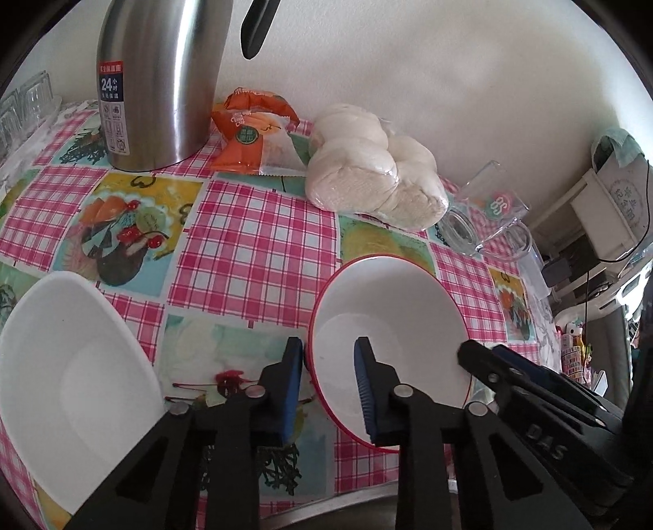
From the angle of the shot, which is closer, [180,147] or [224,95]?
[180,147]

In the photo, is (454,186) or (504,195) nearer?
(504,195)

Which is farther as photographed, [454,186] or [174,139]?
[454,186]

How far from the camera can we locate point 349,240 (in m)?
0.224

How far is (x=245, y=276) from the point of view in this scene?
17.4cm

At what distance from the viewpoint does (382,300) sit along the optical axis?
0.172m

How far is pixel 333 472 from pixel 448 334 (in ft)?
0.406

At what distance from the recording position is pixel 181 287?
152mm

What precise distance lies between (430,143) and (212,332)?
44.1 cm

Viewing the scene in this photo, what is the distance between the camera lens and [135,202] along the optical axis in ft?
0.532

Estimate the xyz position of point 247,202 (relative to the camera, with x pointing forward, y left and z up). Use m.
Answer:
(0.203, 0.068, 0.067)

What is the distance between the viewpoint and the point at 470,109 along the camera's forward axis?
29.8 cm

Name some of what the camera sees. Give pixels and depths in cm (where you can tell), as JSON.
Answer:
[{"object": "white squarish bowl", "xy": [69, 367]}, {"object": "steel thermos", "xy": [159, 82]}, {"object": "orange snack pack", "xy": [253, 135], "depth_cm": 18.8}]

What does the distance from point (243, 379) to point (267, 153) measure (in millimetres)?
186

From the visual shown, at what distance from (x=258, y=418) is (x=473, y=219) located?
304 millimetres

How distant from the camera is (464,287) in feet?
0.865

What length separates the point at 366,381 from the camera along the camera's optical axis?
0.091 metres

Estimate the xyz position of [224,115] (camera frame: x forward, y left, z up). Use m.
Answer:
(0.198, 0.102, 0.166)
